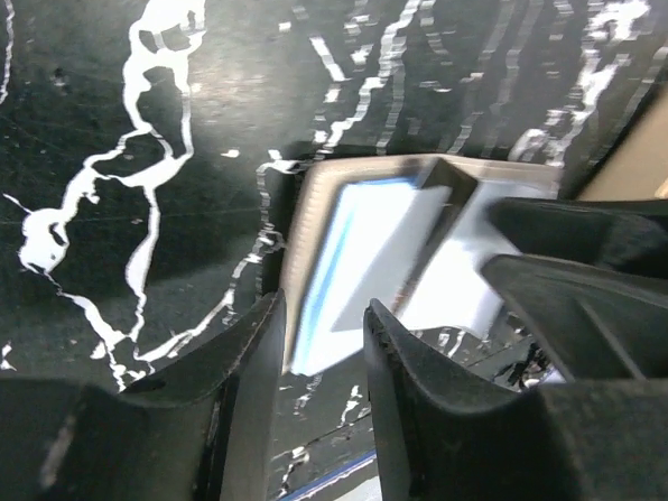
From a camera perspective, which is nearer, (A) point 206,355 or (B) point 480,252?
(A) point 206,355

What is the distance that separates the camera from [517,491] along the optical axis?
3.2 cm

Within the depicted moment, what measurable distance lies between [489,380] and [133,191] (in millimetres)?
424

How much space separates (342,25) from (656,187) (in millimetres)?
237

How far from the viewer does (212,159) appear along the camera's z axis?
0.13 meters

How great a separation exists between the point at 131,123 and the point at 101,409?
0.10 meters

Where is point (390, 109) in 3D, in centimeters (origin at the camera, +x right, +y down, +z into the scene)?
(2.1, -5.2, 16.1)

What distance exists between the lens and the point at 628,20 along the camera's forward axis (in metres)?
0.21

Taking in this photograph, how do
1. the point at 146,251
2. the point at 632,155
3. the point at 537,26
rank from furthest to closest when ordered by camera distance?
the point at 632,155 > the point at 537,26 > the point at 146,251

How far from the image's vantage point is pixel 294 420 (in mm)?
261

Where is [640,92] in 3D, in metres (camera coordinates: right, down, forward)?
(0.187, -0.097, 0.267)

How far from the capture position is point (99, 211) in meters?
0.12

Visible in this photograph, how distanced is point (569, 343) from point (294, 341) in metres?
0.11

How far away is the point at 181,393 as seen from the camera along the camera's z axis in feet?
0.23

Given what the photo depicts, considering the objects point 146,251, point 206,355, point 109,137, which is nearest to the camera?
point 206,355

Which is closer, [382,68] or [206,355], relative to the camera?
[206,355]

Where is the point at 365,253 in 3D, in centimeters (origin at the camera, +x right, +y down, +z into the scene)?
(1.3, 0.1, 17.9)

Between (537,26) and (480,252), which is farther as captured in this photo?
(480,252)

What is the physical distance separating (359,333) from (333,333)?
0.02 m

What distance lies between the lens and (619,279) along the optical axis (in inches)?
6.26

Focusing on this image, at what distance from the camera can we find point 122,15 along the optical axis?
98mm

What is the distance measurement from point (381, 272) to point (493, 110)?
3.47 inches

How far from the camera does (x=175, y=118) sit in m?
0.12
